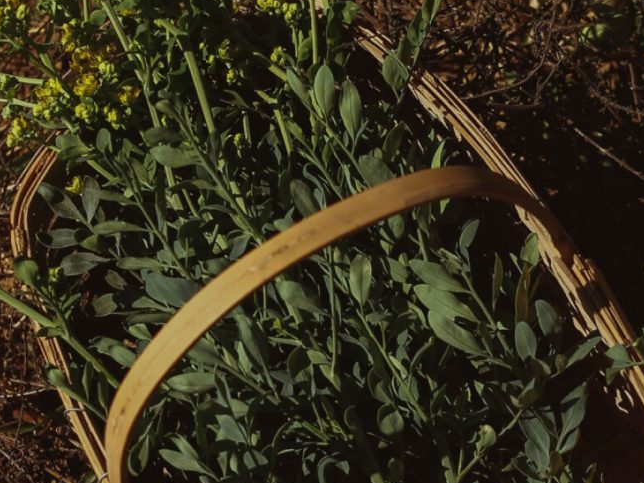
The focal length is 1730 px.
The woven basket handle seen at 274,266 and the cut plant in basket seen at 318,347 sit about 11.9 centimetres from each other.
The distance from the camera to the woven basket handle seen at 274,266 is 73.0 centimetres.
